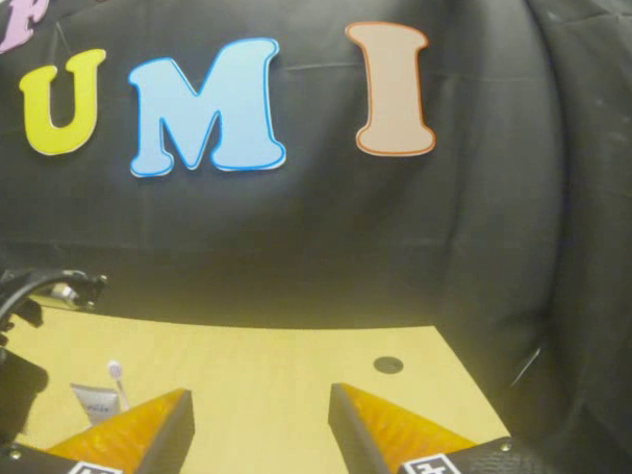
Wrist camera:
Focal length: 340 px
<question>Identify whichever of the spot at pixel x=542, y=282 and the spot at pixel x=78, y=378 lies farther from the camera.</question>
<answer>the spot at pixel x=542, y=282</answer>
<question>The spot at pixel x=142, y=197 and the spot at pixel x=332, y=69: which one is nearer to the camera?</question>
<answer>the spot at pixel x=332, y=69</answer>
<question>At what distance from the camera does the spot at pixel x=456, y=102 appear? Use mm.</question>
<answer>549 mm</answer>
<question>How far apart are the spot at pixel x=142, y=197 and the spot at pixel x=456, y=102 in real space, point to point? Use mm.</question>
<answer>686 mm</answer>
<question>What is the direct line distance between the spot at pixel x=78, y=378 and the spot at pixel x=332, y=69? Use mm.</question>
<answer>777 mm</answer>
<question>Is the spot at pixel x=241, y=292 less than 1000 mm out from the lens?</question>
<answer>yes</answer>
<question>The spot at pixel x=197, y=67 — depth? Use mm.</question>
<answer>576 mm</answer>
